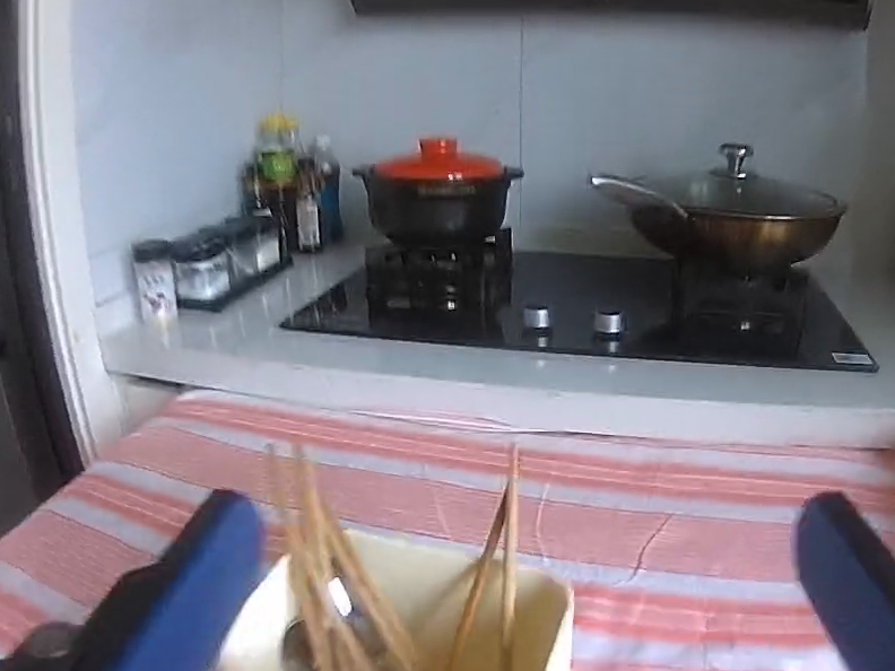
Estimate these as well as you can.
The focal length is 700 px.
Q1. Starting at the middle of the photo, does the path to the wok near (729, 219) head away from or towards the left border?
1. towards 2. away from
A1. 2

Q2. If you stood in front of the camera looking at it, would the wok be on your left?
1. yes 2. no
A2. 1

